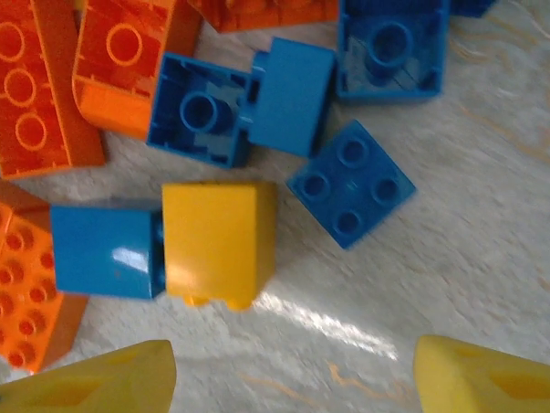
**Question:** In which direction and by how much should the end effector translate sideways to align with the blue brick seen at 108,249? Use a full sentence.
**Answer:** The off-center distance of the blue brick seen at 108,249 from the gripper centerline is 2.5 inches to the left.

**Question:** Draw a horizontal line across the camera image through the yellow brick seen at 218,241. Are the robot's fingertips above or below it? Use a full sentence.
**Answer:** In the camera image, the robot's fingertips are below the yellow brick seen at 218,241.

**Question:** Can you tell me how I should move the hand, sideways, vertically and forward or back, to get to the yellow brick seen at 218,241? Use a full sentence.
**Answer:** To touch the yellow brick seen at 218,241, the robot must shift its gripper 0.9 inches to the left, 0.7 inches up and 1.2 inches forward.

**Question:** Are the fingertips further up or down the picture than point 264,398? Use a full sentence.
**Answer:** In the picture, the fingertips appear further up.

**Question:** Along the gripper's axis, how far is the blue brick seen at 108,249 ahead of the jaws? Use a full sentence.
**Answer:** Moving straight along its axis, the tool tip reaches the level of the blue brick seen at 108,249 after 1.4 inches.

